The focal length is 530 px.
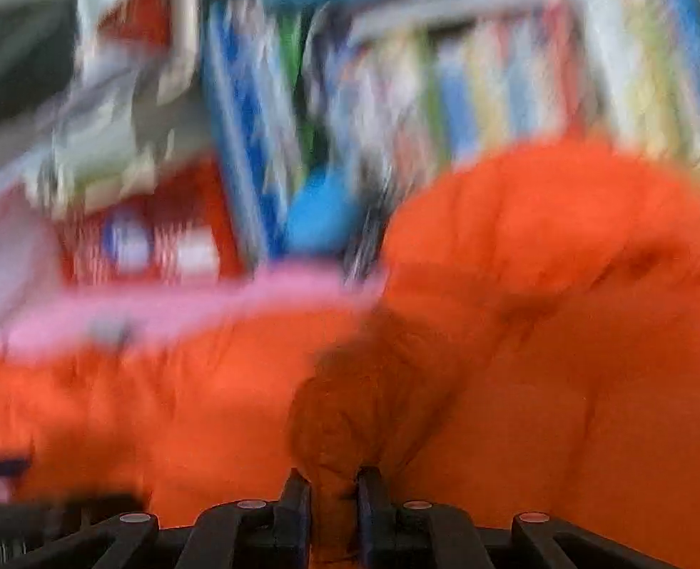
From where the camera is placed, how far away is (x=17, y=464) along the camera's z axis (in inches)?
9.68

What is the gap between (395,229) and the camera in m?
0.370

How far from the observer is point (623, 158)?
35.1 centimetres

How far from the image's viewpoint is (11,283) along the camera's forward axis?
0.666 meters

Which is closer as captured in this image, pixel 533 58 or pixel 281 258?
pixel 533 58

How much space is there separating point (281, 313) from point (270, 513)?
0.240 m

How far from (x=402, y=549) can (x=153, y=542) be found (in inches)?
1.74

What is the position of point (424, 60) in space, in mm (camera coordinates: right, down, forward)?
(68, -204, 452)

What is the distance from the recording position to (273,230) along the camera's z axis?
541 millimetres

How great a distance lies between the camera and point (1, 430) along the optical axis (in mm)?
307

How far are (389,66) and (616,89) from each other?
0.202m

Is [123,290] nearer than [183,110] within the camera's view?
No

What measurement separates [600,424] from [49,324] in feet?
2.107

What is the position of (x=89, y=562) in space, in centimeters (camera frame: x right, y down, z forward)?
(-4.1, 4.3, 6.8)

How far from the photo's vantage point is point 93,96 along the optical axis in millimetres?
511

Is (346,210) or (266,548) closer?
(266,548)

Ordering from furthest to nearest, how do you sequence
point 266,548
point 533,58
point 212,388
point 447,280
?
point 533,58
point 447,280
point 212,388
point 266,548

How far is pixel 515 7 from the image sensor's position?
0.380 m

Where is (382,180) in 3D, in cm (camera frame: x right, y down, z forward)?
(3.1, -9.9, 50.0)

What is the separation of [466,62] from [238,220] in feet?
0.906

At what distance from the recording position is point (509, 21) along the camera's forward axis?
15.44 inches

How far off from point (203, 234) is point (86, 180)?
0.148m

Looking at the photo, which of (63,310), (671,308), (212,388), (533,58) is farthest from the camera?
(63,310)
